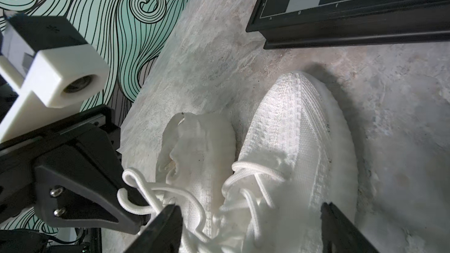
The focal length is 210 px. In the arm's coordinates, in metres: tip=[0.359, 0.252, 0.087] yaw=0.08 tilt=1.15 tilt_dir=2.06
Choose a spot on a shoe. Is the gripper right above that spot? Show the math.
Shoe: at (197, 152)
Going straight down, the gripper lands at: (295, 217)
Offset right in the image ≈ -0.107 m
Offset up in the image ≈ 0.057 m
Image right, in the arm's axes = (cos(yaw), sin(yaw)) = (cos(0.08), sin(0.08)) = (0.997, 0.080)
Image up, in the arm's axes = (-sin(yaw), cos(yaw)) = (-0.080, 0.997)
Move = offset right · image right + offset up · image up = -0.107 · (0.997, 0.080) + 0.057 · (-0.080, 0.997) = (-0.111, 0.048) m
Goal = tip + move = (0.359, 0.252) + (-0.111, 0.048) = (0.248, 0.300) m
Distance to move = √((-0.111)² + 0.048²) = 0.121 m
Lined up (within 0.02 m)? 0.121 ≥ 0.02, so no
